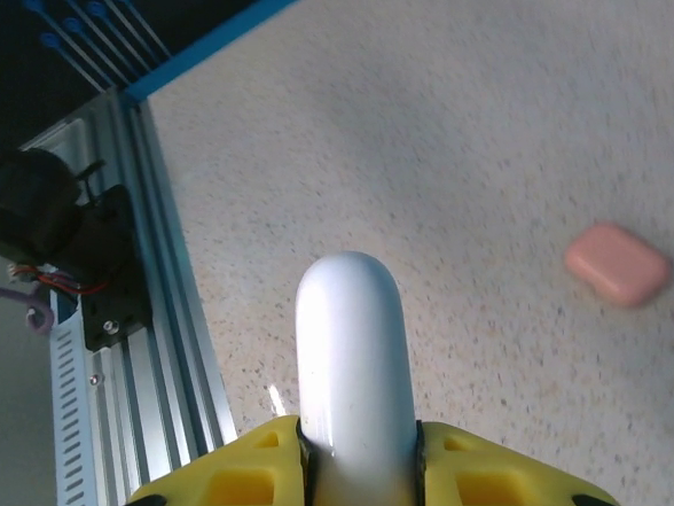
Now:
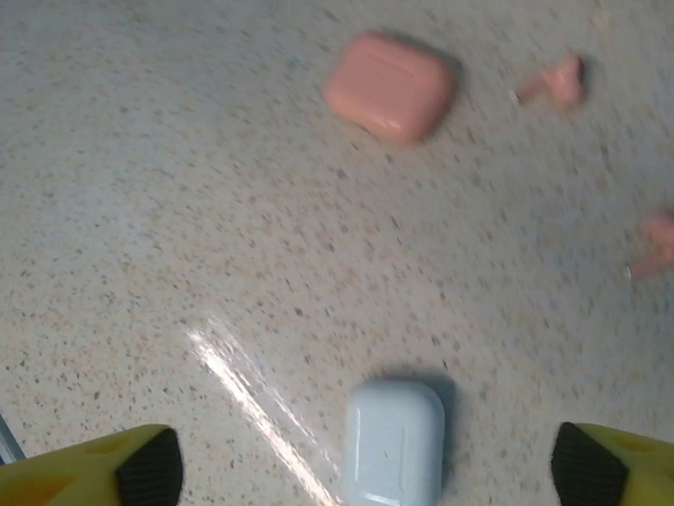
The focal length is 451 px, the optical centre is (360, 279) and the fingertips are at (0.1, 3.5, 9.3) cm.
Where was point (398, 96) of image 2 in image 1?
[628, 271]
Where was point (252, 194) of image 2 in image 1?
[483, 304]
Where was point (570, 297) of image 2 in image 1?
out of view
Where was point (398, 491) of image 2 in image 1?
out of view
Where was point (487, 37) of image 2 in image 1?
out of view
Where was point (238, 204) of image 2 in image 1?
[470, 308]
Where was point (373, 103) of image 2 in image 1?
[605, 271]
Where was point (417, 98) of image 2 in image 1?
[642, 278]
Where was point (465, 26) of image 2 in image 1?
out of view
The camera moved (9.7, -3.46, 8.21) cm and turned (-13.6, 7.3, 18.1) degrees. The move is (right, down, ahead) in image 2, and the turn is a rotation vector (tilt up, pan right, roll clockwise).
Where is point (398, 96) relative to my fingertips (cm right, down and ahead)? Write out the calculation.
In image 1: (628, 271)
Lens distortion: small
With the camera's turn undone = (628, 271) rotated by (13.6, -7.3, -18.1) degrees = (536, 92)
Shift in x = 536 - 398 = 138 px
Pixels from centre = 536 - 360 = 176 px
Depth = (focal length · move right - pixels from centre · move ahead) / shift = (451 · 9.7 - 176 · 8.21) / 138 = (4374.7 - 1444.96) / 138 = 2929.74 / 138 = 21.2 cm
Right of the camera = (x - centre x) · depth / focal length = (398 - 360) · 21.2 / 451 = 1.8 cm
Down from the camera = (y - centre y) · depth / focal length = (96 - 279) · 21.2 / 451 = -8.6 cm
From the fingertips = (right, down, depth) - fingertips = (1.8, -8.6, 21.2) - (0.1, 3.5, 9.3) = (1.7, -12.1, 11.9) cm
If I closed now, would that point be between the fingertips? no
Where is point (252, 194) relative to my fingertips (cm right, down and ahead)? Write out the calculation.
In image 1: (483, 304)
Lens distortion: small
With the camera's turn undone = (483, 304) rotated by (13.6, -7.3, -18.1) degrees = (411, 168)
Shift in x = 411 - 252 = 159 px
Pixels from centre = 411 - 360 = 51 px
Depth = (focal length · move right - pixels from centre · move ahead) / shift = (451 · 9.7 - 51 · 8.21) / 159 = (4374.7 - 418.71) / 159 = 3955.99 / 159 = 24.9 cm
Right of the camera = (x - centre x) · depth / focal length = (252 - 360) · 24.9 / 451 = -6.0 cm
Down from the camera = (y - centre y) · depth / focal length = (194 - 279) · 24.9 / 451 = -4.7 cm
From the fingertips = (right, down, depth) - fingertips = (-6.0, -4.7, 24.9) - (0.1, 3.5, 9.3) = (-6.1, -8.2, 15.6) cm
If I closed now, would that point be between the fingertips? no
